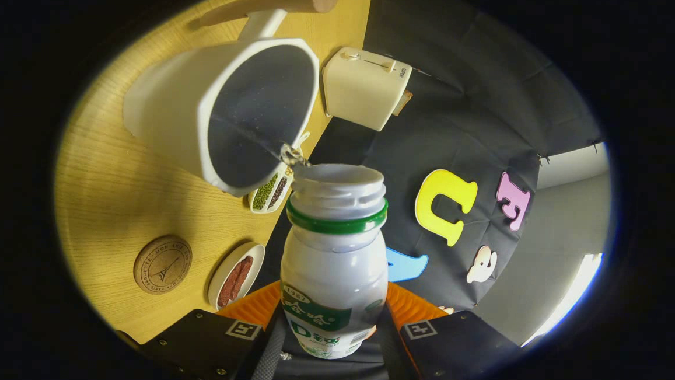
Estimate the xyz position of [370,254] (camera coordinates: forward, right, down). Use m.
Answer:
(0.080, 0.015, 0.033)

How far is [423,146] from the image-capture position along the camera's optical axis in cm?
81.6

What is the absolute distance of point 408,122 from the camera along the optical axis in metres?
0.82

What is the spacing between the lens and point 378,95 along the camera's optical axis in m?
0.39

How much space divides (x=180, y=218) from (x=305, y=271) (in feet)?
0.68

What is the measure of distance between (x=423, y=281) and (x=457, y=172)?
62.4 centimetres

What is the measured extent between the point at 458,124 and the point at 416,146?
371mm

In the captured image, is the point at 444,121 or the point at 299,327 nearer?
the point at 299,327

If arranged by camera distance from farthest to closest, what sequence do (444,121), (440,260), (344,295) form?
(444,121) → (440,260) → (344,295)

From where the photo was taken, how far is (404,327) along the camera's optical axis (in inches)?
2.44

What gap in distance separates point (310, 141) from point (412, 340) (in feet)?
2.04

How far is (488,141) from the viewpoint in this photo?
88.0cm

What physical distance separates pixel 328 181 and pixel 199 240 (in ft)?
0.91

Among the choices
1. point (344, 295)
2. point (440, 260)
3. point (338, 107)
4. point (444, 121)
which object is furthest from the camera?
point (444, 121)

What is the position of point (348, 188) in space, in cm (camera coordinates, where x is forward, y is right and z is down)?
(7.0, 0.4, -0.1)

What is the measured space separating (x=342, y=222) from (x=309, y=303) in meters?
0.05

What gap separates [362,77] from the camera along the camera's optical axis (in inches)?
14.43

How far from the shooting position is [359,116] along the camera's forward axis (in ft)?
1.68

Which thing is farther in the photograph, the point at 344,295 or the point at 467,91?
the point at 467,91

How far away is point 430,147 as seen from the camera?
2.685ft

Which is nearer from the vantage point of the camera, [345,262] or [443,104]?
[345,262]

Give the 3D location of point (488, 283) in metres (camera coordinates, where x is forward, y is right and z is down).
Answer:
(0.764, 0.953, 0.637)

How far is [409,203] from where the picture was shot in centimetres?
77.0
